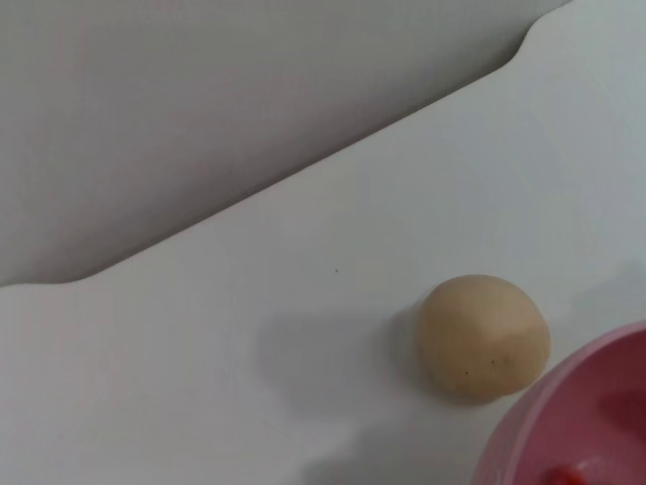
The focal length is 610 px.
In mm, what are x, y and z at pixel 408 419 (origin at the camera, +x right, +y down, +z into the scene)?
(45, 86, 303)

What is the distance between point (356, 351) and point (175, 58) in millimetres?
175

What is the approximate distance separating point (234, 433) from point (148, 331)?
7.9 centimetres

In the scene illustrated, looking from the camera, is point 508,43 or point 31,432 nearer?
point 31,432

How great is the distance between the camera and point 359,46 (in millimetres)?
371

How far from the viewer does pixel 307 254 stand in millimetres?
361

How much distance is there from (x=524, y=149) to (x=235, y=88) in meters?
0.182

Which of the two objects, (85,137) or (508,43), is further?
(508,43)

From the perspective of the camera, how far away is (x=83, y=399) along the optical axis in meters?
0.326

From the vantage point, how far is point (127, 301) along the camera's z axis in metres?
0.356

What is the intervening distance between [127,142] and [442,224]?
0.600ft

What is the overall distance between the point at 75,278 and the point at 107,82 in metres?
0.154

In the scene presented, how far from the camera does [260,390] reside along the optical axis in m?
0.319

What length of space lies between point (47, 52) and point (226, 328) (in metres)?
0.162

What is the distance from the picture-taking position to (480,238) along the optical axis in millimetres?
354

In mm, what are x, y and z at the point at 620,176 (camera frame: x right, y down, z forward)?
(180, -41, 367)

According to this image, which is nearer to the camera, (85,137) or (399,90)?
(85,137)

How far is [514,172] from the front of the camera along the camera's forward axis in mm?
377

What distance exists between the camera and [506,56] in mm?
464

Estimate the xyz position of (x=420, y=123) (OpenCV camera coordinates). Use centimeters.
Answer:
(6.9, -8.0, 40.6)

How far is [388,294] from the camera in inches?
13.43
